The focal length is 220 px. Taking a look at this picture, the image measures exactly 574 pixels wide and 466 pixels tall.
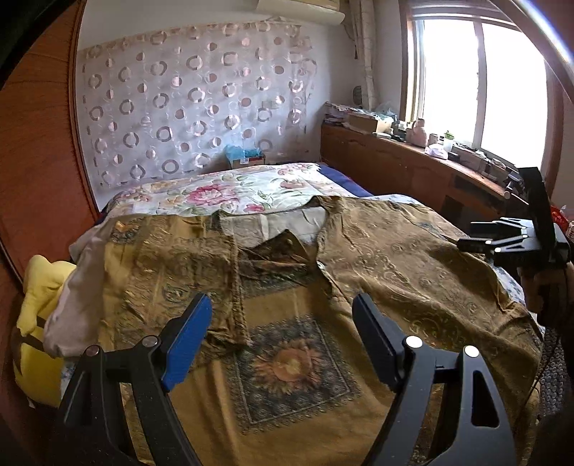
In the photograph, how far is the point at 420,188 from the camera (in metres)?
1.24

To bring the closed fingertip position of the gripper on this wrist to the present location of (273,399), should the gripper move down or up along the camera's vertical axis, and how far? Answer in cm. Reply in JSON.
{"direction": "down", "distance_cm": 8.5}

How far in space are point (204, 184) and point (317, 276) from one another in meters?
1.11

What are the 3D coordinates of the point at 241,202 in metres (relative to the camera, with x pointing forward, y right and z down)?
(0.983, -0.178, -0.176)

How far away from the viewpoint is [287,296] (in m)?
0.22

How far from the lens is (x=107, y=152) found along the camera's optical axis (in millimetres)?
1344

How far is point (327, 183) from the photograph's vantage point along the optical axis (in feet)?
3.93

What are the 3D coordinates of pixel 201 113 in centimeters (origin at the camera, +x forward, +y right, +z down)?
(155.2, -66.3, -106.8)

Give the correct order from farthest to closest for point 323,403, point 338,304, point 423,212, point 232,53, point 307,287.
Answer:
1. point 232,53
2. point 423,212
3. point 307,287
4. point 338,304
5. point 323,403

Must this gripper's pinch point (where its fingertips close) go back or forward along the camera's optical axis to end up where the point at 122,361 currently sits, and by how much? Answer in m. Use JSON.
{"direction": "back", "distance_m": 0.074}

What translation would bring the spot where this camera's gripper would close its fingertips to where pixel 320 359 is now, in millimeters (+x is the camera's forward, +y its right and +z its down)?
(35, 33, 64)

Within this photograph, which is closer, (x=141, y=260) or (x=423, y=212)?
(x=141, y=260)

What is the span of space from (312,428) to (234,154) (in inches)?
75.57

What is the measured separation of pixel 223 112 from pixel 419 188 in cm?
164.3

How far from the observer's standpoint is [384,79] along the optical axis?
4.838 ft

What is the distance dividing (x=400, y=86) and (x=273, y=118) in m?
1.21

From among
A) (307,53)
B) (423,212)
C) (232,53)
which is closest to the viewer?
(423,212)

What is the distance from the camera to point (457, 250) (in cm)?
26.8

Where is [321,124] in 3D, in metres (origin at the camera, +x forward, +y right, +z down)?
(2.000, 0.404, -1.176)

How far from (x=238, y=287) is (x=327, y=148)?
2120 millimetres

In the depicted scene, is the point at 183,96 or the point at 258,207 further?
the point at 183,96

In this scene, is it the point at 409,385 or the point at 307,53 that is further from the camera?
the point at 307,53

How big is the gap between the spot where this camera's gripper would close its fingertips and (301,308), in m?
0.09

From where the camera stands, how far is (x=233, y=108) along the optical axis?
5.375 feet

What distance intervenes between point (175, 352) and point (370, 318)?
0.261 ft

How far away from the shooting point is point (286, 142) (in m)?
1.96

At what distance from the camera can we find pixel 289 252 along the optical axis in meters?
0.28
